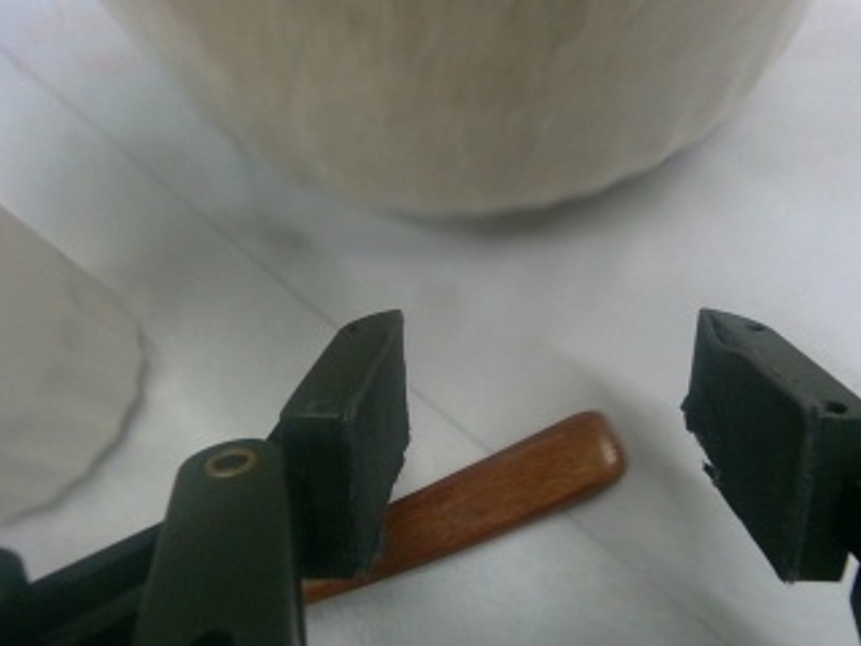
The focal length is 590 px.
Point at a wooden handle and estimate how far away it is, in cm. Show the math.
Location: (493, 491)
Opposite edges: (443, 480), (475, 546)
Size in the image = sqrt((475 - 443)^2 + (546 - 480)^2) = 73 px
Physical size: about 1.4 cm
Distance from the camera = focal length * physical size / size in the image = 590 * 1.4 / 73 = 11.3 cm
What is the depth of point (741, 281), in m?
0.136
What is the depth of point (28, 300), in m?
0.106
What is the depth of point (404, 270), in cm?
14.8
